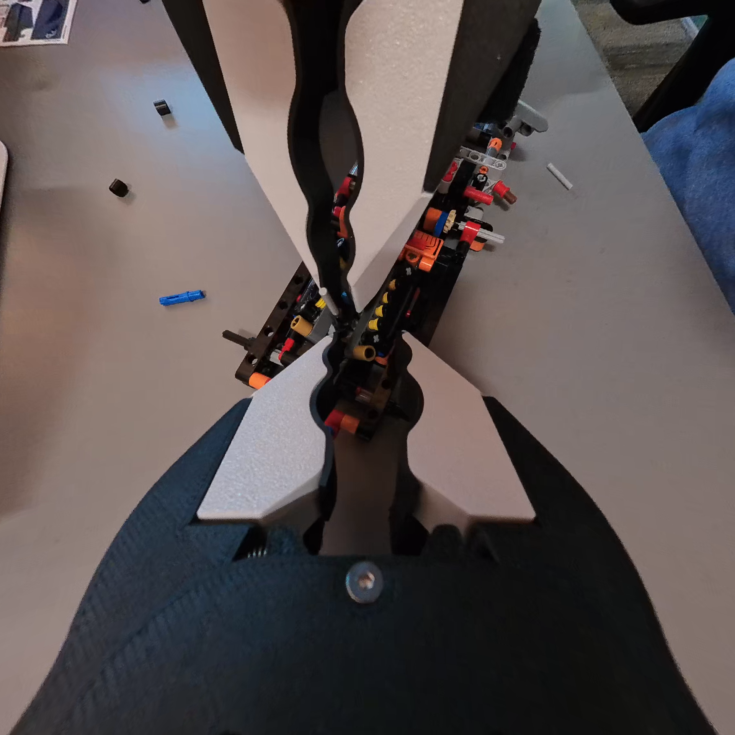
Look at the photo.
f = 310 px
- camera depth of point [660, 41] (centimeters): 136.9
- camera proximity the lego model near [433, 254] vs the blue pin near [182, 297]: lego model
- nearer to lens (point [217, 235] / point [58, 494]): point [58, 494]
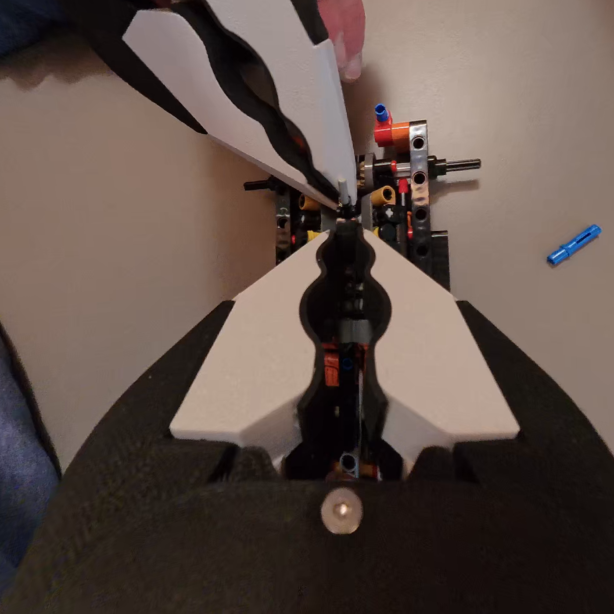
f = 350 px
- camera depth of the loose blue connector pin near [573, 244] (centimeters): 14.1
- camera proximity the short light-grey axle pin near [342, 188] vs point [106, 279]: short light-grey axle pin near [342, 188]
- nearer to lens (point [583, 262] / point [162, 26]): point [162, 26]
